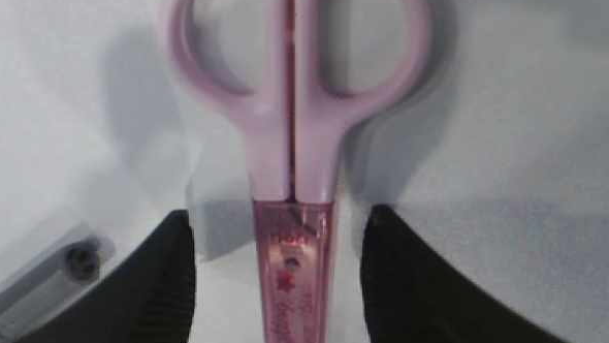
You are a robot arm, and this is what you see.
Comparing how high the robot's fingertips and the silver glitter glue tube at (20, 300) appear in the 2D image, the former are higher.
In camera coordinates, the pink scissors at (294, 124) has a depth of 11.1 cm.
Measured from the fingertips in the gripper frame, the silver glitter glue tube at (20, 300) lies 6.5 cm to the left, 2.3 cm down and 0.0 cm forward.
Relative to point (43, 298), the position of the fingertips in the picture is higher.
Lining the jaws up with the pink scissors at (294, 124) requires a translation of 0.4 cm to the right and 2.6 cm up.
